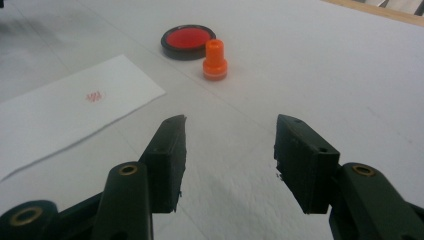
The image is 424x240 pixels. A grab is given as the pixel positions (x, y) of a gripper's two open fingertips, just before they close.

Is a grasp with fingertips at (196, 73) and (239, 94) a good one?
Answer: No

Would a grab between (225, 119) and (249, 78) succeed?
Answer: No

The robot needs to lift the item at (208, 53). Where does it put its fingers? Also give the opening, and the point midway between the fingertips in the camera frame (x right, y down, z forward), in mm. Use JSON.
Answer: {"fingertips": [[192, 64], [238, 73]], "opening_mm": 52, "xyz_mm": [3, -54, 231]}

